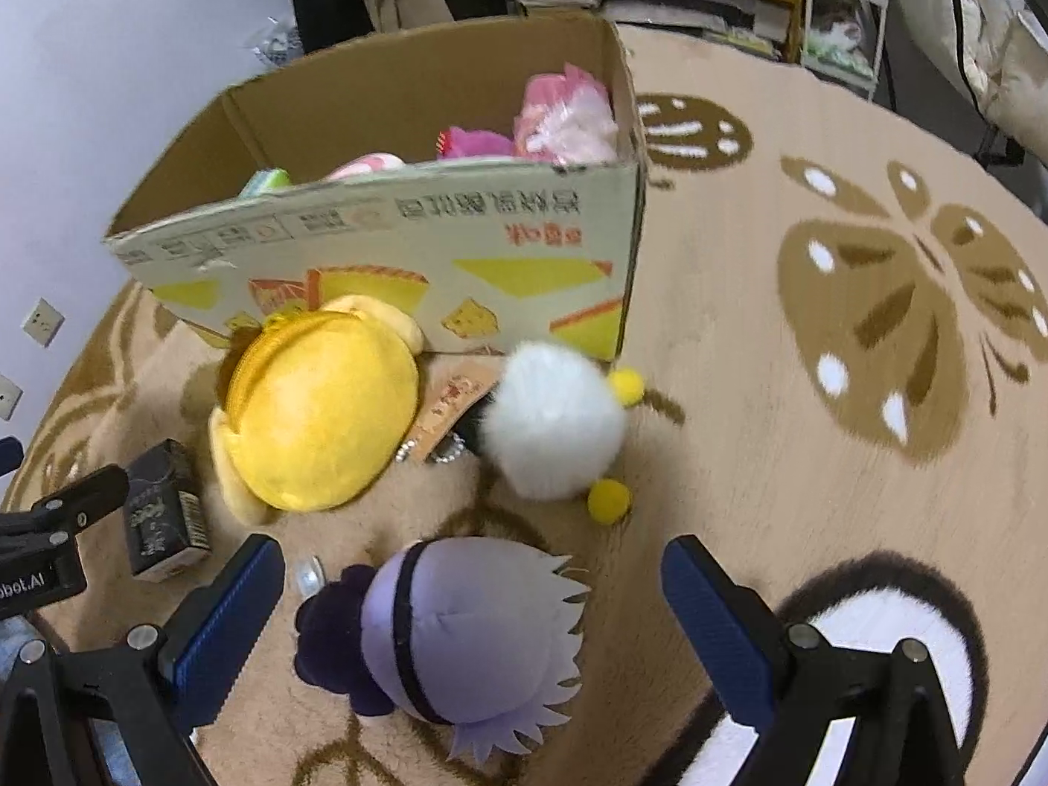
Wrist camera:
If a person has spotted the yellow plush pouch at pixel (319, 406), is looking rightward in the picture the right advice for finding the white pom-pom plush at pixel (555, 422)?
yes
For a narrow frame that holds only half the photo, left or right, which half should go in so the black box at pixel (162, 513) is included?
left
